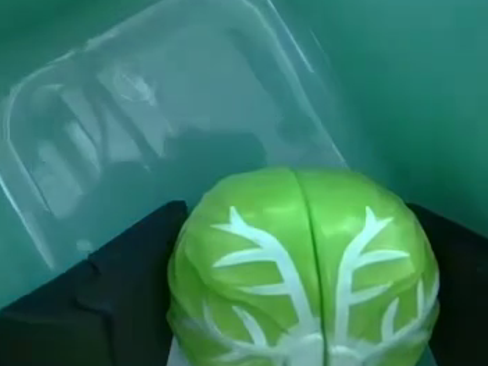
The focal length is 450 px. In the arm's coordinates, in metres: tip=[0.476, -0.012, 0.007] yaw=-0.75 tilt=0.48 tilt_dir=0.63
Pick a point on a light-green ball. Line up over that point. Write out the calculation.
Light-green ball: at (305, 281)
Spot straight below the gripper: (299, 227)
Error right in the image ≈ -0.006 m
Error up in the image ≈ -0.007 m
Image right, in the arm's axes = (cos(yaw), sin(yaw)) = (cos(-0.75), sin(-0.75)) = (0.732, -0.682)
Image up, in the arm's axes = (-sin(yaw), cos(yaw)) = (0.682, 0.732)
Move = error right * image right + error up * image up = -0.006 * (0.732, -0.682) + (-0.007) * (0.682, 0.732) = (-0.009, -0.001) m
New position = tip + move = (0.476, -0.012) + (-0.009, -0.001) = (0.467, -0.013) m
Length of the move = sqrt((-0.009)^2 + (-0.001)^2) = 0.009 m
Already lined up (within 0.02 m)? 0.009 < 0.02, so yes
